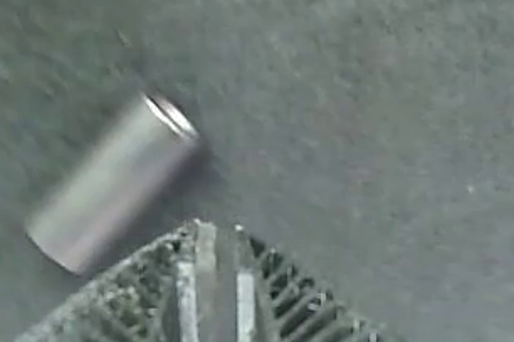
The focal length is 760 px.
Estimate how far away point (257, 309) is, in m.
0.11
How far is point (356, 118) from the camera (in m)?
0.15
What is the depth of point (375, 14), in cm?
14.9
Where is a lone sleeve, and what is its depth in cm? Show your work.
Location: (115, 183)
Edge pixels: (50, 256), (182, 109)
Apparent size = √((182 - 50)² + (256 - 109)²) = 198 px
Actual size ≈ 4.0 cm
Distance from the camera = focal length · actual size / apparent size = 760 · 4.0 / 198 = 15.4 cm
